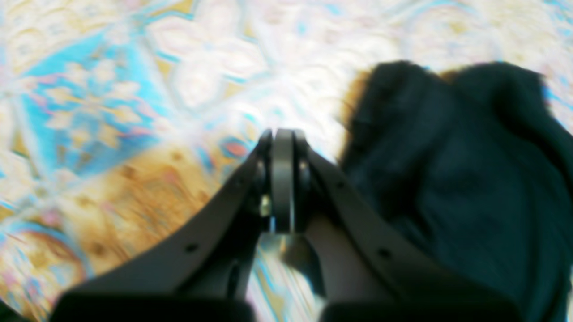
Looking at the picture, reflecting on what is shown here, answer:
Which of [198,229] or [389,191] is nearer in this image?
[198,229]

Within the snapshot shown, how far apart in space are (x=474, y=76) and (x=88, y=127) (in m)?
0.30

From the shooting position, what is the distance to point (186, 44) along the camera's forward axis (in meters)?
0.18

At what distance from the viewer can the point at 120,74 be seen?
0.17 metres

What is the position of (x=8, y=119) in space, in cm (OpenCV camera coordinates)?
(-18.4, -2.8, 15.8)

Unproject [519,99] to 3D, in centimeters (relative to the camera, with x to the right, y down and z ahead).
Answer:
(18.8, -5.1, 19.6)

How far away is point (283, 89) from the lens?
0.618 ft

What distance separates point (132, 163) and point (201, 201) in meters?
0.05

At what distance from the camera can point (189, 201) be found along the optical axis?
0.17 m

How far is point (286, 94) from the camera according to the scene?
18.8 centimetres

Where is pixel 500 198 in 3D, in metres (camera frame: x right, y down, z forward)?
(0.160, 0.028, 0.182)

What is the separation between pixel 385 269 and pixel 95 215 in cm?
18.2

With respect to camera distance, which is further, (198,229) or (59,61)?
(59,61)

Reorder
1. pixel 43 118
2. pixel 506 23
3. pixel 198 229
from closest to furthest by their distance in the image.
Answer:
1. pixel 198 229
2. pixel 43 118
3. pixel 506 23

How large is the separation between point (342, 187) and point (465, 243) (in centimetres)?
15.0

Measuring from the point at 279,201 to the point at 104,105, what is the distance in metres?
0.15

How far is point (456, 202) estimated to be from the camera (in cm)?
17.5

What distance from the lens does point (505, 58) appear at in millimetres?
217

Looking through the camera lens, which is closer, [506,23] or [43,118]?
[43,118]

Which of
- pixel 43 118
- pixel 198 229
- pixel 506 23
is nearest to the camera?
pixel 198 229

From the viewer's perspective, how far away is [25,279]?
0.15 meters

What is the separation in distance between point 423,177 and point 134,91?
0.21m

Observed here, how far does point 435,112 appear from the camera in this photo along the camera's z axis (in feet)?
0.58
